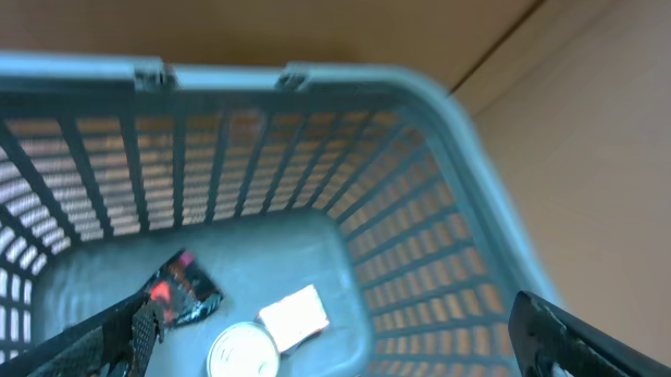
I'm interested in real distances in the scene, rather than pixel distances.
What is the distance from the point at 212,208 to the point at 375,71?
9.52 inches

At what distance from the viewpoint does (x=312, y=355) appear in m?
0.436

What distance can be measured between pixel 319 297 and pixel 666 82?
0.542 metres

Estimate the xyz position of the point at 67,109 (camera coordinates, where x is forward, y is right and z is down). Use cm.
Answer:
(22.6, -17.4, -5.2)

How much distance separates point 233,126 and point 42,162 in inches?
5.61

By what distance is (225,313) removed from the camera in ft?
1.389

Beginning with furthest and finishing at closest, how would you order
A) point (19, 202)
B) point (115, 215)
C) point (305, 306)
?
point (305, 306) → point (115, 215) → point (19, 202)

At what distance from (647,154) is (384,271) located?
1.326 ft

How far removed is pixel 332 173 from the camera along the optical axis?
42.8cm

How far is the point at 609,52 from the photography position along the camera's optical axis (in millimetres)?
515

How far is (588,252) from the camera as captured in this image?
1.850ft

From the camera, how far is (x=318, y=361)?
17.14 inches

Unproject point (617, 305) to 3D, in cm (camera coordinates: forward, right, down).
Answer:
(53.4, 42.9, 17.9)

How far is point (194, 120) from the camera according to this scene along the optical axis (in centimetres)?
27.2

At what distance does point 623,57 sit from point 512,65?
0.499 ft

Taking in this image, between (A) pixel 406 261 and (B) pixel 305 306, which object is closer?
(A) pixel 406 261

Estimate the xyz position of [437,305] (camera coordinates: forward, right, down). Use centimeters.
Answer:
(37.7, 10.9, 12.6)

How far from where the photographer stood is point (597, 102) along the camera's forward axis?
535 millimetres

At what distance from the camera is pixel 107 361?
0.076 m

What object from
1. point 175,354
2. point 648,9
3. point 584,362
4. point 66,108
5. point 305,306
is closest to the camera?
point 584,362

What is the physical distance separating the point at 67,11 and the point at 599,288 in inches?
30.27

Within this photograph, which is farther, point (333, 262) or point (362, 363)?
point (333, 262)

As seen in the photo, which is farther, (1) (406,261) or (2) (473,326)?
(1) (406,261)
